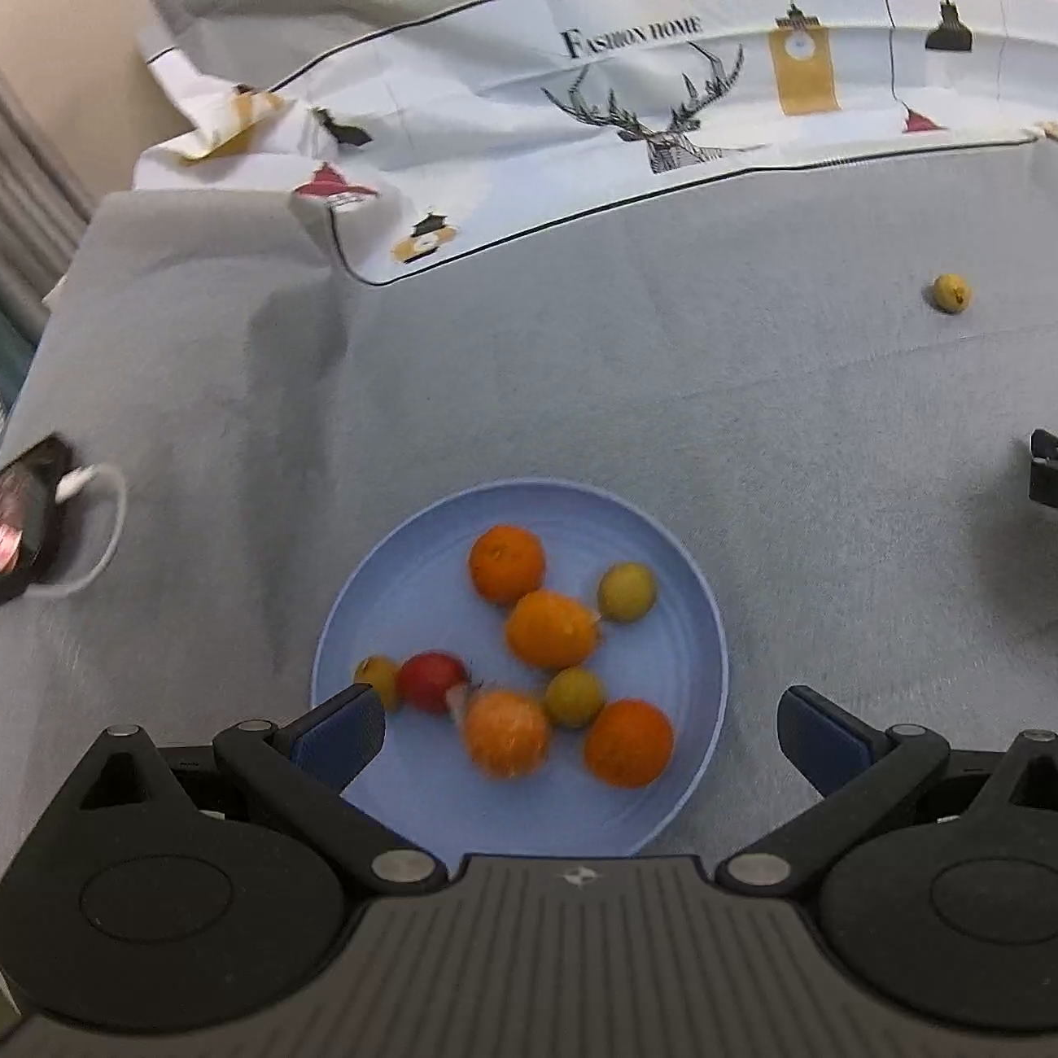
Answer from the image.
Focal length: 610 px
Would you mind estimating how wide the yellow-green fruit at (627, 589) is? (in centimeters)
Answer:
2.7 cm
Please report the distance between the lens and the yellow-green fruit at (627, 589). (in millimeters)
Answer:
274 mm
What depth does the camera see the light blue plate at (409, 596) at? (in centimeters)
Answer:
30.5 cm
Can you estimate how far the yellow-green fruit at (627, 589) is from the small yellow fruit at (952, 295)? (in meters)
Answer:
0.294 m
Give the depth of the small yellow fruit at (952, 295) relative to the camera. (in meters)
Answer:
0.323 m
